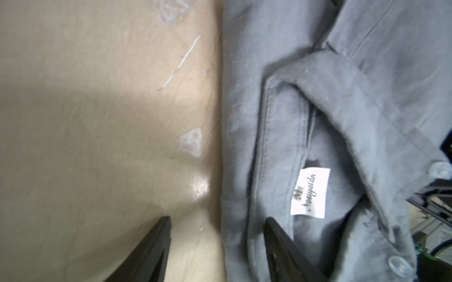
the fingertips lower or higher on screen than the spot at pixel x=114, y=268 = higher
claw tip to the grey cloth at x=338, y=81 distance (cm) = 10
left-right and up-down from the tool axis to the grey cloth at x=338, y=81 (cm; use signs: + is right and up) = [7, 7]
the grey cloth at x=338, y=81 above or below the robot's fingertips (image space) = above
